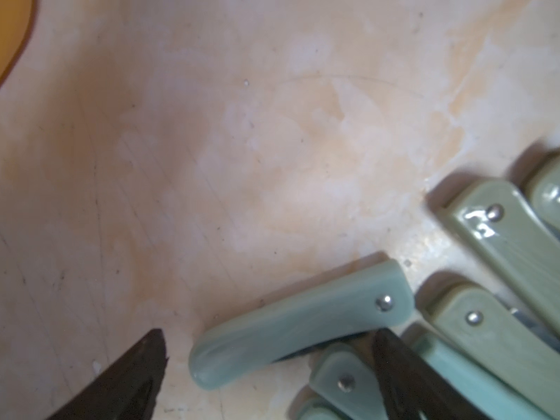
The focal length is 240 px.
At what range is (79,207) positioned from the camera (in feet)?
0.344

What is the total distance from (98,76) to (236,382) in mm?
142

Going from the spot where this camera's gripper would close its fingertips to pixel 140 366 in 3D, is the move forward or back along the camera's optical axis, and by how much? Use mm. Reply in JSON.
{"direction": "back", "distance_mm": 19}

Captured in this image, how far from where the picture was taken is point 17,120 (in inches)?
4.03

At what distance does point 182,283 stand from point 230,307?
24 millimetres

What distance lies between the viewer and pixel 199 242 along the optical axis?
10.2 centimetres

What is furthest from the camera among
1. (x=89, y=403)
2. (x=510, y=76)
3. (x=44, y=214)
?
(x=44, y=214)

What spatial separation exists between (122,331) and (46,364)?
0.168 feet

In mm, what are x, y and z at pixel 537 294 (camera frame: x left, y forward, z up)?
(-87, 85, -27)

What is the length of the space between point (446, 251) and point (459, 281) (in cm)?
1.2

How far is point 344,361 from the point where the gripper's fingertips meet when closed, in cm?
3.2

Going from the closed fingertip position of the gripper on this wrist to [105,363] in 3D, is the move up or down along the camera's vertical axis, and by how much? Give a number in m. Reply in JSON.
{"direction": "down", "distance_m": 0.023}

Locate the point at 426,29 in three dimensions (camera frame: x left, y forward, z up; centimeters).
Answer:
(-5.2, 8.6, 6.0)

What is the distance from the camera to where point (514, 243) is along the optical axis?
84 mm

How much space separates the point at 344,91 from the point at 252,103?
3.6cm

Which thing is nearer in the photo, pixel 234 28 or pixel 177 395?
pixel 234 28

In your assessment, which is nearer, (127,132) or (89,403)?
(89,403)

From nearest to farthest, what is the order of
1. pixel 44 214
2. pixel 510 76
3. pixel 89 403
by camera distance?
pixel 89 403
pixel 510 76
pixel 44 214

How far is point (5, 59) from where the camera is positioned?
0.096 metres

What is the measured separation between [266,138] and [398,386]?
0.095 m

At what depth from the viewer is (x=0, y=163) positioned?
106 mm

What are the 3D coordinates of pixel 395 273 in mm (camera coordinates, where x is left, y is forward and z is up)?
(-42, 90, -22)

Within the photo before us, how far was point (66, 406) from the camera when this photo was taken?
0.057m

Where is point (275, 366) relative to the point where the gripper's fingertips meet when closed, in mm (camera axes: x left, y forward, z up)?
(-4, 11, -16)

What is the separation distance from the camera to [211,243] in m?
0.102

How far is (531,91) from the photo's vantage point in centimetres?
8.6
